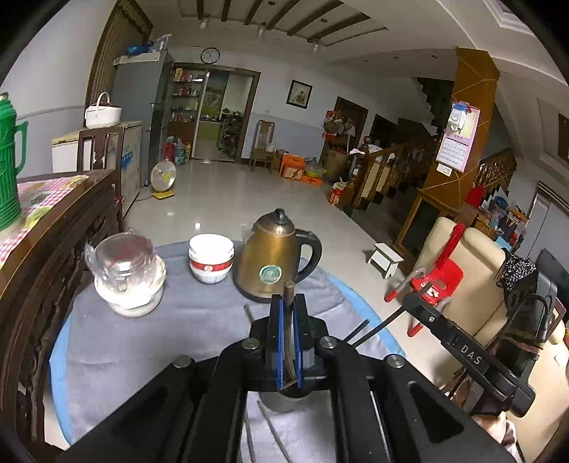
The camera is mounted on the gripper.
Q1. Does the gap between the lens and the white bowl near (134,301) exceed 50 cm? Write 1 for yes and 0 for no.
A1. 0

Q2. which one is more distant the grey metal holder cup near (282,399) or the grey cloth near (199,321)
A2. The grey cloth is the farther one.

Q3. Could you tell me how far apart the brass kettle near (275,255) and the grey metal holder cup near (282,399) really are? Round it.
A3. 32 cm

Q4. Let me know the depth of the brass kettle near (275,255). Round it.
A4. The brass kettle near (275,255) sits about 51 cm away.

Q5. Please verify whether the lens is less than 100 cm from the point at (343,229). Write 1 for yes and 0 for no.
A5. 0

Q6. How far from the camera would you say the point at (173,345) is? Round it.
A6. That's 38 cm.

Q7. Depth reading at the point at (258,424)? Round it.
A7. That's 29 cm.

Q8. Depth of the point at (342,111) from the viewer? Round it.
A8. Around 432 cm.

